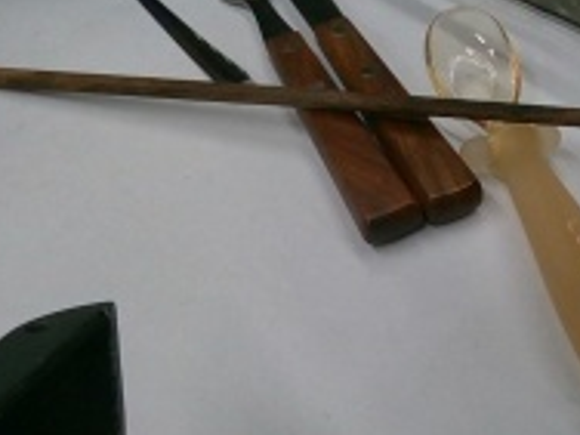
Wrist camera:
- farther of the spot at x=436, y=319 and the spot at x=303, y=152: The spot at x=303, y=152.
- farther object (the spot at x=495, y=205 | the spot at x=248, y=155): The spot at x=248, y=155.
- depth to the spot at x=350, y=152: 7.3in.
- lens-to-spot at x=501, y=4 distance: 9.4in.
